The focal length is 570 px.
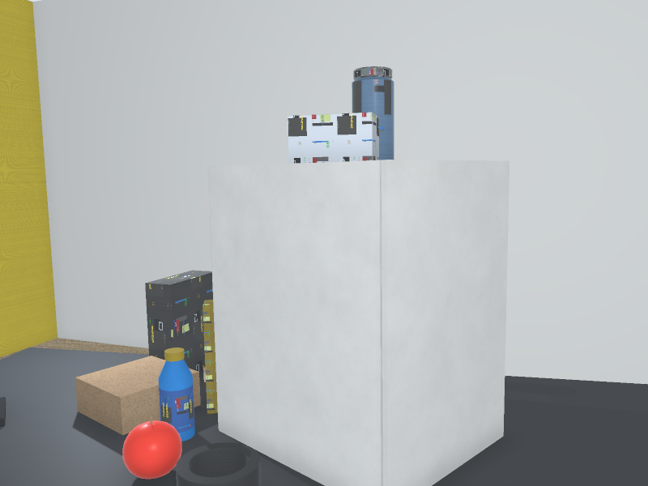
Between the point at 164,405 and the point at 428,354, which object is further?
the point at 164,405

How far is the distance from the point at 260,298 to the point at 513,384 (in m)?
0.58

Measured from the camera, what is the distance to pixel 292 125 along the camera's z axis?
0.82m

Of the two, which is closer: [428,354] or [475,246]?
[428,354]

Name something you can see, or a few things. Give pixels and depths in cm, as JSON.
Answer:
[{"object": "bottle", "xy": [176, 394], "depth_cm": 88.3}, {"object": "box", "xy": [178, 315], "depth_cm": 113.4}]

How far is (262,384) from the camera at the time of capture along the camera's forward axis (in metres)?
0.83

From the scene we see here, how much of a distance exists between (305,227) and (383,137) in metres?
0.24

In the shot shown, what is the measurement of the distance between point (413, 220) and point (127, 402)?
56.0 cm

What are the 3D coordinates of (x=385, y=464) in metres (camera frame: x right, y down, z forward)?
(0.074, 0.265, 0.685)

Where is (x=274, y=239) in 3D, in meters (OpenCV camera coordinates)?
(-0.068, -0.005, 0.785)

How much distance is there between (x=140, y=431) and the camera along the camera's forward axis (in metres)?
0.77

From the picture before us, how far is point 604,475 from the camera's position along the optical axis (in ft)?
2.54

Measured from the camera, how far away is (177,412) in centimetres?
88.7

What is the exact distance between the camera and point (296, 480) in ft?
2.54

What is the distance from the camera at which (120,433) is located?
922 millimetres

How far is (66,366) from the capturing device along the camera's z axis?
1.26 meters

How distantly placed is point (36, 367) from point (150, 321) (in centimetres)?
33.0

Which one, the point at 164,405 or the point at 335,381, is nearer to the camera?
the point at 335,381
